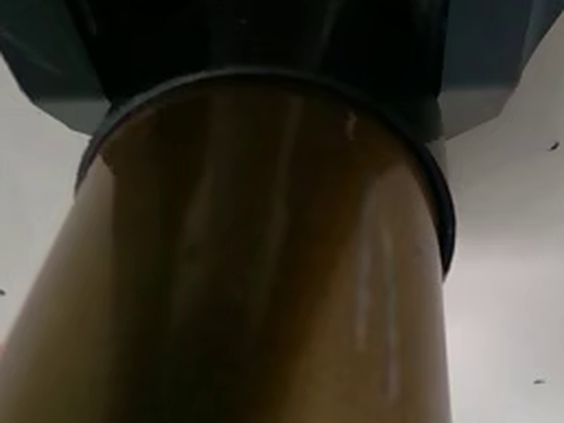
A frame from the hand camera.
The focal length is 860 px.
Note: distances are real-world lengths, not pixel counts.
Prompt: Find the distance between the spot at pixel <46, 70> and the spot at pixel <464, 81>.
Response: approximately 35 millimetres

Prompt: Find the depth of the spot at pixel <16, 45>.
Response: approximately 73 millimetres

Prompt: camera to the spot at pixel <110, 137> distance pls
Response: approximately 71 millimetres

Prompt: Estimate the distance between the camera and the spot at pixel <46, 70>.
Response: approximately 75 millimetres

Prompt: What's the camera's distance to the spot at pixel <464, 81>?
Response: approximately 73 millimetres

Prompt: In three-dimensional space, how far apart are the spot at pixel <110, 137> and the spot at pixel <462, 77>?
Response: approximately 29 millimetres

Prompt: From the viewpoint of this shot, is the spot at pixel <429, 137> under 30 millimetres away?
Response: no

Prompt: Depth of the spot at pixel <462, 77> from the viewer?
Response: approximately 73 millimetres

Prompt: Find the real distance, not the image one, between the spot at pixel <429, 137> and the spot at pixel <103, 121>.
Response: approximately 27 millimetres

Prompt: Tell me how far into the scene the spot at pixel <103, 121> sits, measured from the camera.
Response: approximately 74 millimetres

